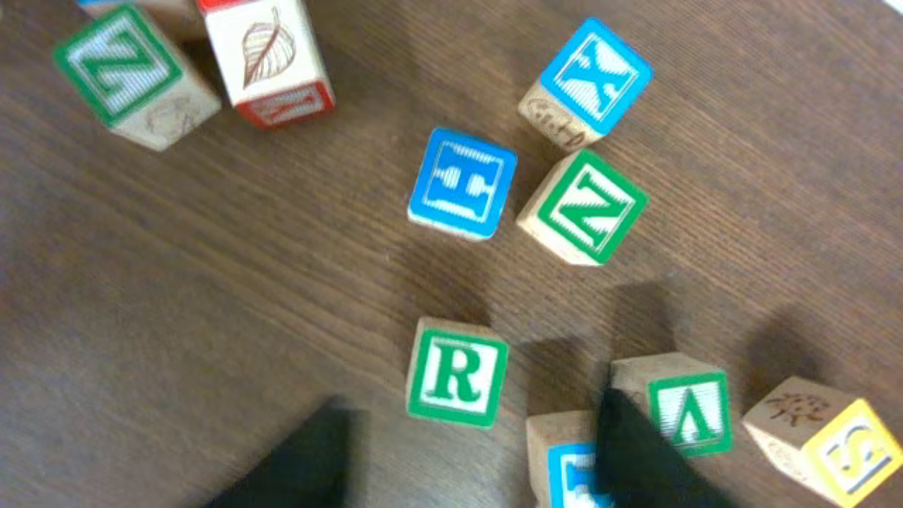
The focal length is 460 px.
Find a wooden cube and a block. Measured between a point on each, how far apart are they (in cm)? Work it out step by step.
Wooden cube: at (151, 99), depth: about 14.6 cm
Block: at (462, 185), depth: about 15.3 cm
Gap across the image: about 10.3 cm
Depth gap = 15.3 - 14.6 = 0.7 cm
Total distance = sqrt(gap across the image^2 + depth gap^2) = sqrt(10.3^2 + 0.7^2) = 10.3 cm
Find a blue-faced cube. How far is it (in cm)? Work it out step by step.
Position in the image: (584, 92)
Edges: (552, 62), (619, 116)
Apparent span = sqrt((619 - 552)^2 + (116 - 62)^2) = 86 px
True span: about 3.0 cm
Depth = focal length * true span / apparent span = 460 * 3.0 / 86 = 16.0 cm
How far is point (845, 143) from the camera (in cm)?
19.8
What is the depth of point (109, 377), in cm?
17.2
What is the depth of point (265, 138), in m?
0.18
